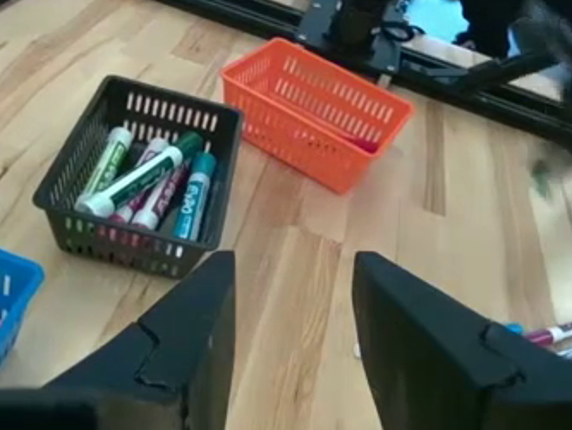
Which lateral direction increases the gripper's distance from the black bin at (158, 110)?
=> Right
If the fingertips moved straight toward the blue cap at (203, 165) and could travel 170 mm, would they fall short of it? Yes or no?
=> Yes
